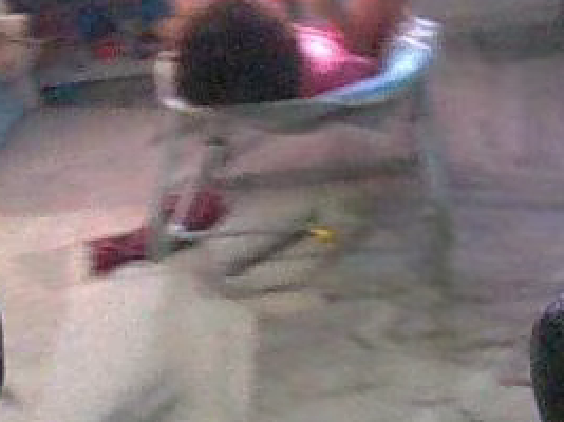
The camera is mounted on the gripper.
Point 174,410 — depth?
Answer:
Maybe 1.127 meters.
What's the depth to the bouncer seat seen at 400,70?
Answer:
Close to 1.177 meters.
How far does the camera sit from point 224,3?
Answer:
Point 224,3 sits about 1.107 meters away.
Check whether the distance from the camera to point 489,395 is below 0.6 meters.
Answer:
nope
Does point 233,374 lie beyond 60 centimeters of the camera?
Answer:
yep
